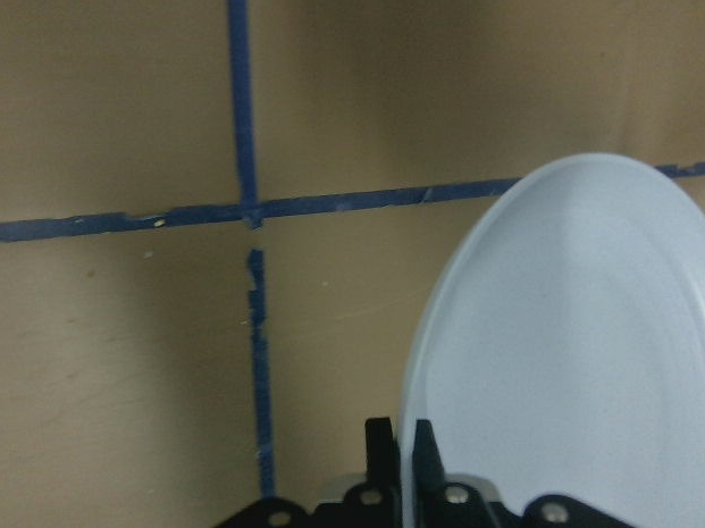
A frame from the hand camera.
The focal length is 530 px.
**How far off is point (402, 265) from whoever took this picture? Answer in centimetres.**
32.7cm.

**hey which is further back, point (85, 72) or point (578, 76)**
Point (578, 76).

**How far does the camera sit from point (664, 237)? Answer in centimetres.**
19.8cm.

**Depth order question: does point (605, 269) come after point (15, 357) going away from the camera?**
No.

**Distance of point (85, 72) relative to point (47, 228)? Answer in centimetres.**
7.9cm.

